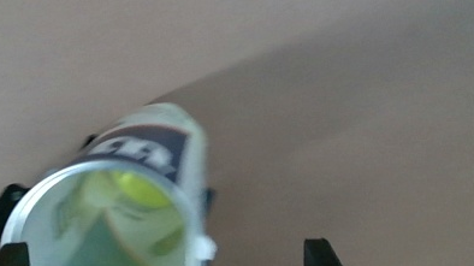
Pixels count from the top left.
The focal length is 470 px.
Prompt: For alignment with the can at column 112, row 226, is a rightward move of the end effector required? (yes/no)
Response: No

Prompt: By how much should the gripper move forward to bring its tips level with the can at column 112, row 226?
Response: 9.1 centimetres

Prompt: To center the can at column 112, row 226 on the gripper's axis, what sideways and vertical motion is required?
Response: Left 3.6 centimetres / down 3.3 centimetres

